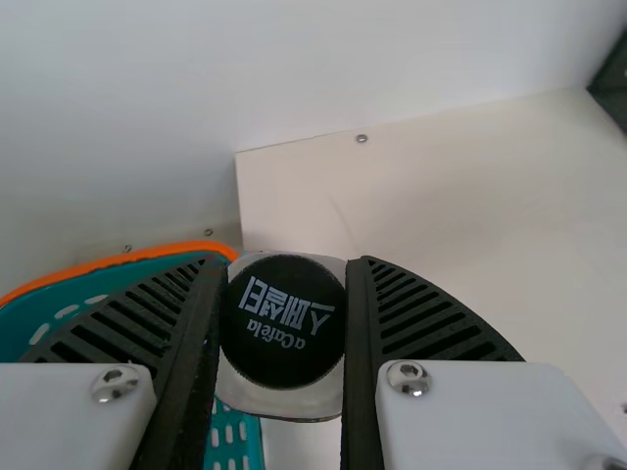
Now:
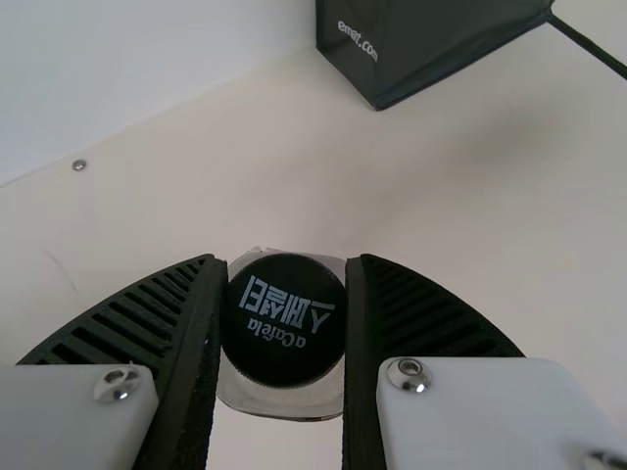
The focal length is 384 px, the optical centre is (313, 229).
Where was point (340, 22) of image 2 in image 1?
out of view
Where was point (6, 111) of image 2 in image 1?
[343, 84]
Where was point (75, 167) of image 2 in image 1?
[359, 139]
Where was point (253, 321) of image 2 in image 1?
moved
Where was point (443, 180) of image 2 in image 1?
out of view
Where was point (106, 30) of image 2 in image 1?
[441, 40]
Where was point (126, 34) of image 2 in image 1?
[452, 46]
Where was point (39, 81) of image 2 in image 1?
[376, 68]
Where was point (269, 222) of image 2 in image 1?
[522, 228]
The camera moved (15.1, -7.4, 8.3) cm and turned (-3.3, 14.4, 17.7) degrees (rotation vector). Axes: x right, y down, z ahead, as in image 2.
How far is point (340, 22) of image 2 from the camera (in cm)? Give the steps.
Same point in image 1: out of view, so can't triangulate
Estimated depth ~ 41.3 cm
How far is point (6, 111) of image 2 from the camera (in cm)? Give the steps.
Same point in image 1: (343, 84)
Lens distortion: small
With the camera's turn undone = (343, 84) rotated by (3.3, -14.4, -17.7) degrees = (195, 67)
Disparity in x = 195 - 6 = 189 px
Pixels from centre = 195 - 313 = -118 px
Depth = (focal length * move right - pixels from centre * move ahead) / disparity = (384 * 15.1 - (-118) * 8.3) / 189 = (5798.4 - (-979.4)) / 189 = 6777.8 / 189 = 35.9 cm
